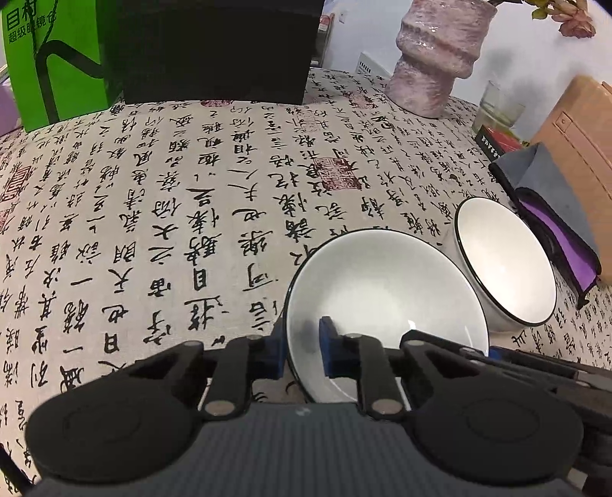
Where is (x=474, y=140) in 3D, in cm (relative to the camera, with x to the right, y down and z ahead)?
(30.7, -20.5, 41.9)

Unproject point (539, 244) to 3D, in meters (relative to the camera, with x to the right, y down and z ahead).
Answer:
(0.215, -0.009, 0.196)

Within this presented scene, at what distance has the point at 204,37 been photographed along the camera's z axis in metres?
0.25

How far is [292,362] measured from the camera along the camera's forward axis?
11.4cm

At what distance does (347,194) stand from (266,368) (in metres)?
0.20

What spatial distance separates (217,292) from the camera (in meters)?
0.19

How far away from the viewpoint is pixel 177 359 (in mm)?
81

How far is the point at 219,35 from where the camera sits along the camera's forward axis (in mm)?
255

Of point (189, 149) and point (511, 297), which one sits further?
point (189, 149)

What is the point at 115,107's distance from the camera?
0.982ft

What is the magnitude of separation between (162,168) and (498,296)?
34.0 centimetres

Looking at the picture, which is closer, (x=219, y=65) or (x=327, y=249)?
(x=327, y=249)

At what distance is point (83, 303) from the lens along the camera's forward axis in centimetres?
16.0

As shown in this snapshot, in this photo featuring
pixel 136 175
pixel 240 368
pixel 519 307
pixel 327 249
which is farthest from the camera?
pixel 136 175

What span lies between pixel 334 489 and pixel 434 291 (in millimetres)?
148

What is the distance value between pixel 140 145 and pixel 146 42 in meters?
0.14

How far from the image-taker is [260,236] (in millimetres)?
220

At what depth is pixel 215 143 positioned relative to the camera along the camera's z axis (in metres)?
0.28

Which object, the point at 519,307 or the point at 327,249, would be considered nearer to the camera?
the point at 327,249

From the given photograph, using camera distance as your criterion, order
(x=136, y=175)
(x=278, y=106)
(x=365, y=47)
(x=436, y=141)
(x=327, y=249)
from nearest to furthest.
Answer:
(x=327, y=249)
(x=136, y=175)
(x=278, y=106)
(x=436, y=141)
(x=365, y=47)

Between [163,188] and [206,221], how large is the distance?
2.40 inches

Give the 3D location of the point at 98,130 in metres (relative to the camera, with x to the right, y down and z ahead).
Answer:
(-0.260, -0.156, 0.266)

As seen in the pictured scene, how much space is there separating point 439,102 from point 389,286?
396mm
